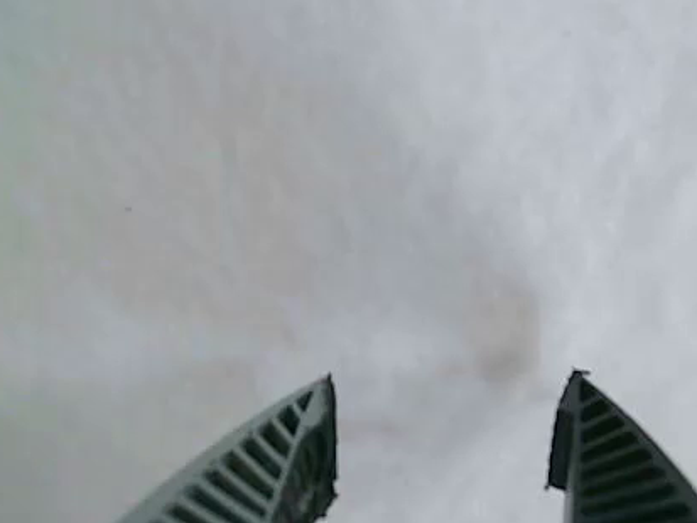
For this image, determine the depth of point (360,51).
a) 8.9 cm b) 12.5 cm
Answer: b
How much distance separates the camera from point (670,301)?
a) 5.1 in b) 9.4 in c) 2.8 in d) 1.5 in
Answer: a
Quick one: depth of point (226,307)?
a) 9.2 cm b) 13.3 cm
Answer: b
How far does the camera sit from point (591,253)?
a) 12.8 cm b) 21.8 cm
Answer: a
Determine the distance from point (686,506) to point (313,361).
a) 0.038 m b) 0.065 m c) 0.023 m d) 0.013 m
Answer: b
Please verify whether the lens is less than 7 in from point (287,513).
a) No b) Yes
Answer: b
